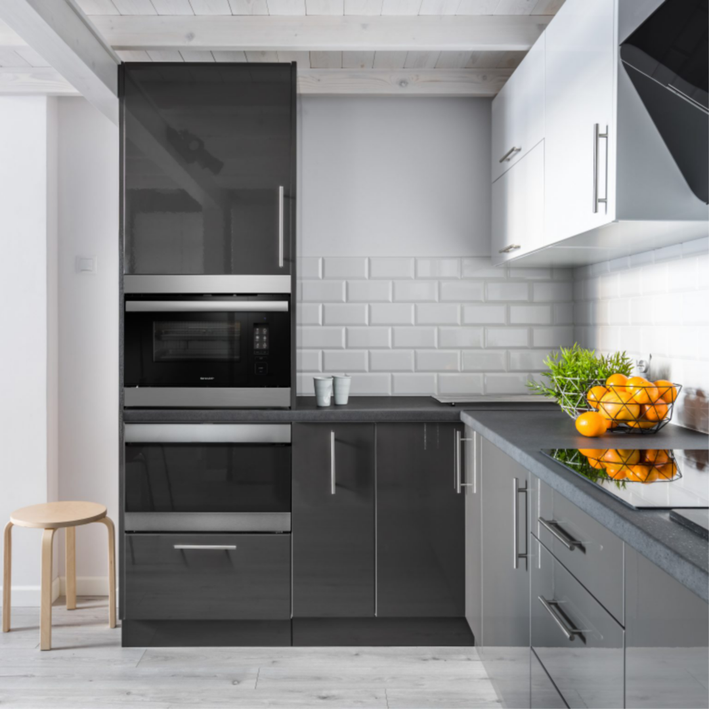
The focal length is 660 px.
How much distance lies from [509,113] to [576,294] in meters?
0.91

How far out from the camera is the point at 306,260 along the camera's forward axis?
3.16 m

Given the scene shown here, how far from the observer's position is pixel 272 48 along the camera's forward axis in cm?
257

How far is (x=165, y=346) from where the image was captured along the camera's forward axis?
266 cm

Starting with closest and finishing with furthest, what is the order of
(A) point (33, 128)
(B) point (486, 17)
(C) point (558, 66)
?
(C) point (558, 66) → (B) point (486, 17) → (A) point (33, 128)

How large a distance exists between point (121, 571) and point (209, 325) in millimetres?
1057

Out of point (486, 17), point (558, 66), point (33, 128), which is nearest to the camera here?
point (558, 66)

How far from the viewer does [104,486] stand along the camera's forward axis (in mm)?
3170

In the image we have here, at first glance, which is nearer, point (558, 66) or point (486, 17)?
point (558, 66)

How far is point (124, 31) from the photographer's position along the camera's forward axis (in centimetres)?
255

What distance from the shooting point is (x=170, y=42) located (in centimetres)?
257

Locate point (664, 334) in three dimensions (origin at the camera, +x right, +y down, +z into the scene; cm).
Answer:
(109, -7, 230)

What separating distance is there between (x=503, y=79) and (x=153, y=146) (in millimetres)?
1618

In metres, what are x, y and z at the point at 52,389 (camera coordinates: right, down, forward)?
(-1.43, 0.17, 3.10)

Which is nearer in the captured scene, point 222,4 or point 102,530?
point 222,4

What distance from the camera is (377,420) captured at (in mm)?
2586

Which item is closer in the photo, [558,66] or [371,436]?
[558,66]

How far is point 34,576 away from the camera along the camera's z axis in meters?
3.06

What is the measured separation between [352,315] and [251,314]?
66cm

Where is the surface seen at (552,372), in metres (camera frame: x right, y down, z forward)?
(0.74, 0.07, 2.45)

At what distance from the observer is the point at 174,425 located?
2607mm

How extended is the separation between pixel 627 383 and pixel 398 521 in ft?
3.48

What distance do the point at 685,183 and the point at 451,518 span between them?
1491mm
